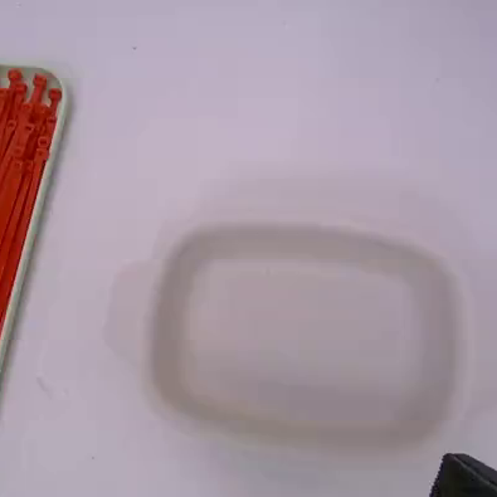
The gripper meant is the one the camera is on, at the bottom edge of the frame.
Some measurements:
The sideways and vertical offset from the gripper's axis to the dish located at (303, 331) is 6.8 centimetres to the right and 8.8 centimetres down.
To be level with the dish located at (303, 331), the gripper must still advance 22.1 centimetres.
